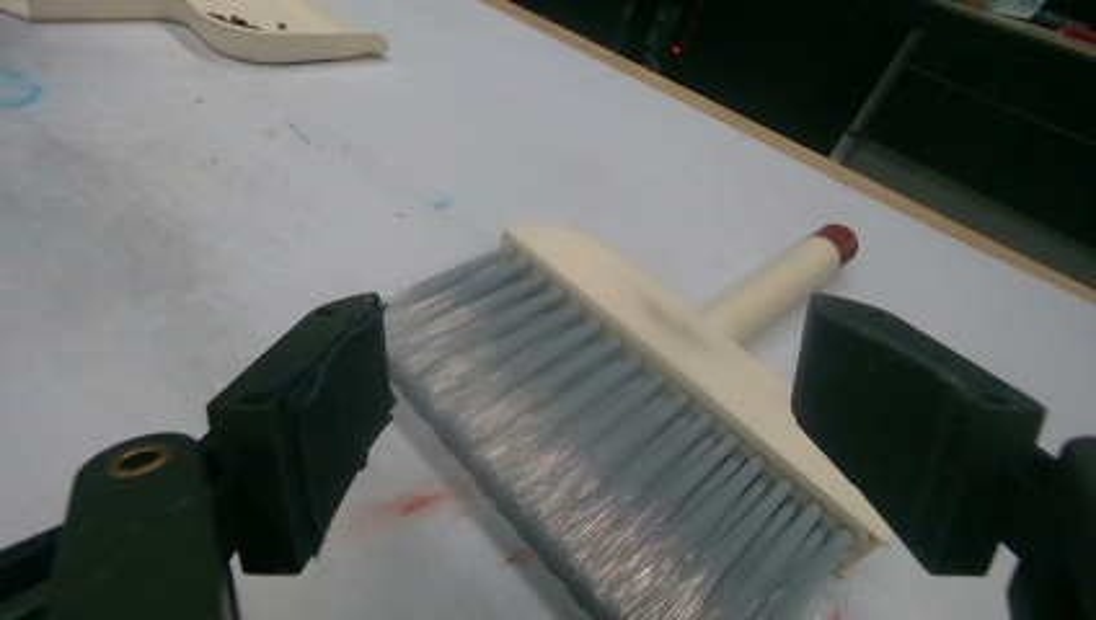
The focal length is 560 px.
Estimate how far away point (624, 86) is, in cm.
44.3
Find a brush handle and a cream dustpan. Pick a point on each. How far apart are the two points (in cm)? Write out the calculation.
Brush handle: pixel (792, 277), depth ~ 25.1 cm
Cream dustpan: pixel (280, 45), depth ~ 32.3 cm
Difference in the image plane ~ 29.8 cm
Depth difference = 32.3 - 25.1 = 7.2 cm
Distance = sqrt(difference in the image plane**2 + depth difference**2) = sqrt(29.8**2 + 7.2**2) = 30.7 cm
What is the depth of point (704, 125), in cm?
41.9
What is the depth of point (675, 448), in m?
0.168
